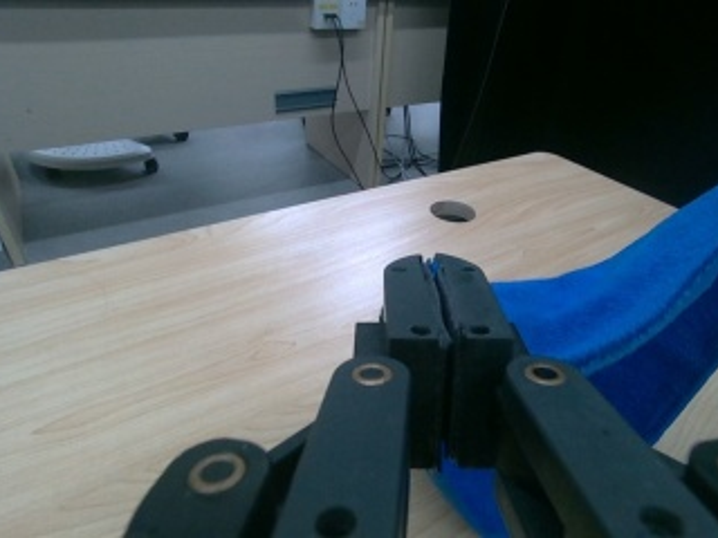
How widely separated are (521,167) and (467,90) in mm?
998

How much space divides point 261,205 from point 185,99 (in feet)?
1.421

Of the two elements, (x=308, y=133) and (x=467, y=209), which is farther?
(x=308, y=133)

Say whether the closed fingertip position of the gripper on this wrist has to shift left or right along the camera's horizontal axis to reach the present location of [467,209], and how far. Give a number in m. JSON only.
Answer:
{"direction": "right", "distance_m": 0.103}

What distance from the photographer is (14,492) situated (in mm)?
248

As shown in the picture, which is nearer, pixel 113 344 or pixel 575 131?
pixel 113 344

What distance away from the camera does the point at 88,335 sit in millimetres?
342

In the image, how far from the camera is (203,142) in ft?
7.013

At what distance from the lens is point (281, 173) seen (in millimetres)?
1939

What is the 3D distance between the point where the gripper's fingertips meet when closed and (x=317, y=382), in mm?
216

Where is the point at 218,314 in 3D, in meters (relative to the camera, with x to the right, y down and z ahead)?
(-0.104, 0.034, 0.365)

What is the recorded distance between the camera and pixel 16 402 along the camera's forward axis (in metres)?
0.293

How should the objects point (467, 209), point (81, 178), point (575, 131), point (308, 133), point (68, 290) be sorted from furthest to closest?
point (308, 133) → point (81, 178) → point (575, 131) → point (467, 209) → point (68, 290)

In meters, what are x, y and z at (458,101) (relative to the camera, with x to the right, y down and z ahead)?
(0.326, -0.544, 1.572)

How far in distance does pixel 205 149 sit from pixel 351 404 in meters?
2.180

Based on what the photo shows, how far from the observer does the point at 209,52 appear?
137.1cm

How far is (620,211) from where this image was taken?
539 mm

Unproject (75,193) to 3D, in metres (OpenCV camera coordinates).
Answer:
(-0.972, -0.258, 1.704)

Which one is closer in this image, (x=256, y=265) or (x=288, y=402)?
(x=288, y=402)

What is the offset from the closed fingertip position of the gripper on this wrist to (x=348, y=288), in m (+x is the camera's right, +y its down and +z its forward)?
(-0.022, 0.008, 0.287)

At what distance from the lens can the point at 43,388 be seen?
0.302 meters

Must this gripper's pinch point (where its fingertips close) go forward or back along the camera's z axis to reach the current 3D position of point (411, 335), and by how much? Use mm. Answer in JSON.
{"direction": "back", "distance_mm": 35}

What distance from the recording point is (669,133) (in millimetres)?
1086

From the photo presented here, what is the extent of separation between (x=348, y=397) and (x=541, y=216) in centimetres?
50.4

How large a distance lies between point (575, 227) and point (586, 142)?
0.922m

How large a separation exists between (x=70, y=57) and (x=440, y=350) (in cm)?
144.3

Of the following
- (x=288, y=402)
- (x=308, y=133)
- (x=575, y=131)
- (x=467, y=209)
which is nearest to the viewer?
(x=288, y=402)
